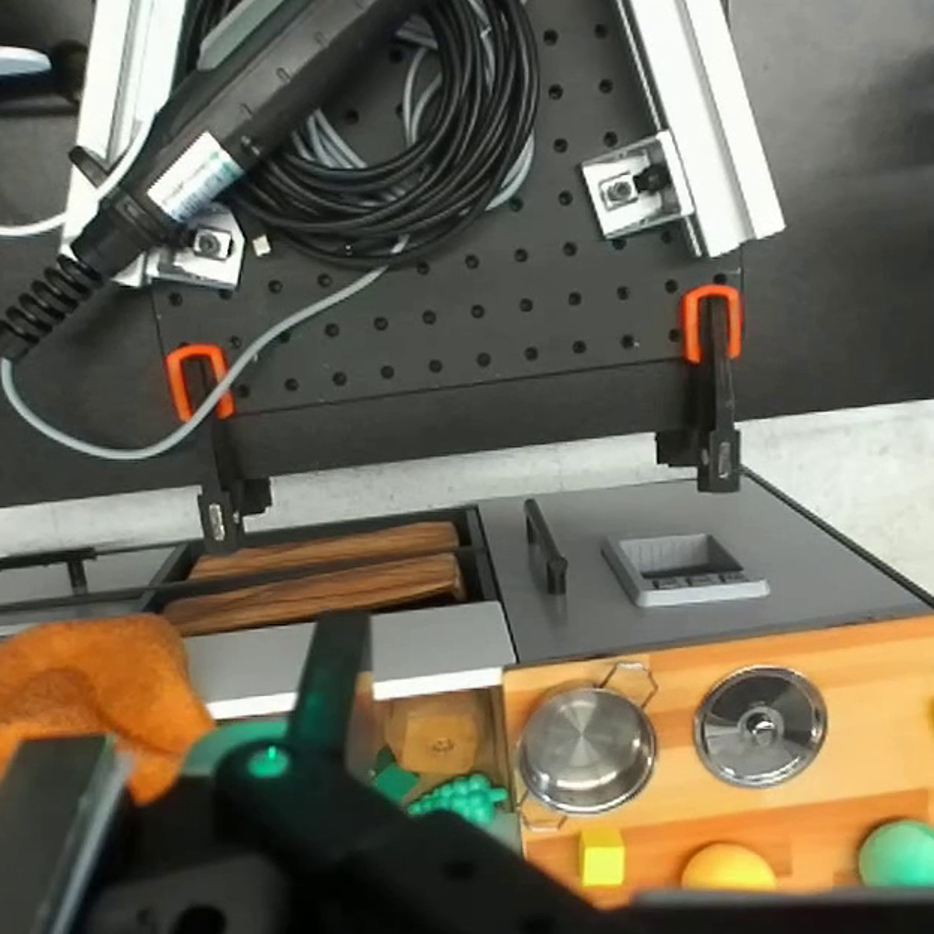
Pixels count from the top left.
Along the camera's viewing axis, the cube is 80.3 centimeters out.
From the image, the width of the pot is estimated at 9.9 centimeters.
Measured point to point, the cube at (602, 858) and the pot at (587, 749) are 8.3 centimeters apart.
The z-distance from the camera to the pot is 79.3 centimeters.
